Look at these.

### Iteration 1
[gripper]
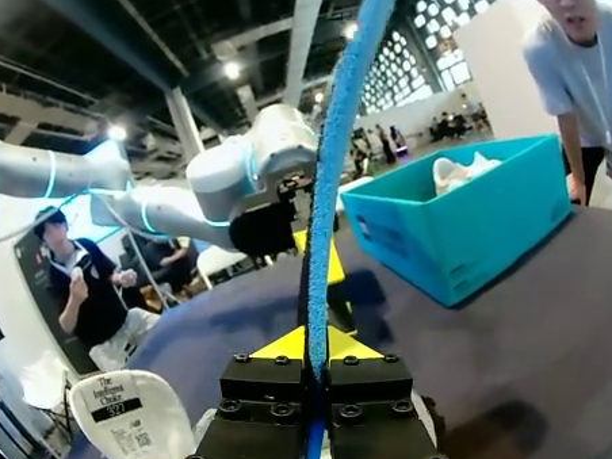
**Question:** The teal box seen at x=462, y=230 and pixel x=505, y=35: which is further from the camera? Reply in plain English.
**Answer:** Looking at the teal box seen at x=462, y=230 and pixel x=505, y=35, the one further back is pixel x=505, y=35.

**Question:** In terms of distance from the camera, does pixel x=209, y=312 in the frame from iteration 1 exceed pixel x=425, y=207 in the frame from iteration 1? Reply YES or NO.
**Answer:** YES


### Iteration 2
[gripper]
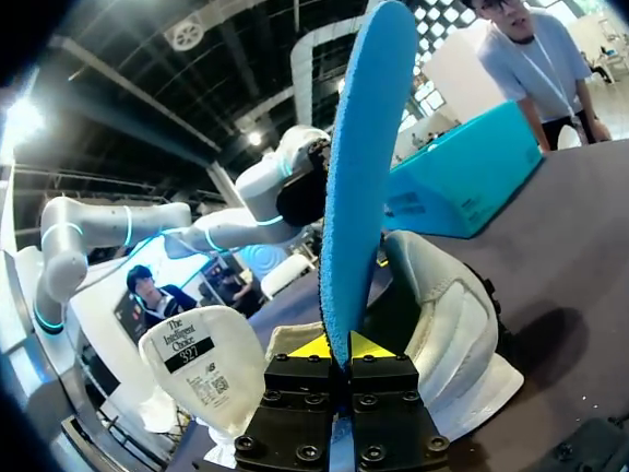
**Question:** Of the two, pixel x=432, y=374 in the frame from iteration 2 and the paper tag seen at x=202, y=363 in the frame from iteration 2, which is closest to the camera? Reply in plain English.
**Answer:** Checking pixel x=432, y=374 in the frame from iteration 2 against the paper tag seen at x=202, y=363 in the frame from iteration 2, the one with less depth is pixel x=432, y=374 in the frame from iteration 2.

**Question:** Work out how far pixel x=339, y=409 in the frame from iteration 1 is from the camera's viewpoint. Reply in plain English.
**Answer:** Pixel x=339, y=409 in the frame from iteration 1 lies at roughly 6.6 centimeters from the camera.

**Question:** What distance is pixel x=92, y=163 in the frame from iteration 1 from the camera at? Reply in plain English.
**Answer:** From the look of it, pixel x=92, y=163 in the frame from iteration 1 is 49.7 centimeters from the camera.

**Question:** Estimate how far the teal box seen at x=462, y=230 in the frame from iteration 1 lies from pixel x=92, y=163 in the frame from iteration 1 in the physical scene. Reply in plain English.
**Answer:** The distance of pixel x=92, y=163 in the frame from iteration 1 from the teal box seen at x=462, y=230 in the frame from iteration 1 is about 70.7 centimeters.

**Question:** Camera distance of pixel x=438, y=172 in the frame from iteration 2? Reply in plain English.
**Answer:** Pixel x=438, y=172 in the frame from iteration 2 is at a depth of 26.7 centimeters.

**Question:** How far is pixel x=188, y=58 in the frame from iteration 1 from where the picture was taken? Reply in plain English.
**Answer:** The scene depth at pixel x=188, y=58 in the frame from iteration 1 is 479.7 centimeters.

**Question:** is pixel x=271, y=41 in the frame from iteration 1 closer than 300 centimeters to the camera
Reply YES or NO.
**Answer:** NO

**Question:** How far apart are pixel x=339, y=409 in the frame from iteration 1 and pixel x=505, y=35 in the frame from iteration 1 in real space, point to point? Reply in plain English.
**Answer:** Taking depth into account, pixel x=339, y=409 in the frame from iteration 1 and pixel x=505, y=35 in the frame from iteration 1 are 577.0 centimeters apart.

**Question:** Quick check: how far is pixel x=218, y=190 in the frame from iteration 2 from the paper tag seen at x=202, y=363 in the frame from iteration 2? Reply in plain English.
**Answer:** The 3D distance between pixel x=218, y=190 in the frame from iteration 2 and the paper tag seen at x=202, y=363 in the frame from iteration 2 comes to 677.2 centimeters.

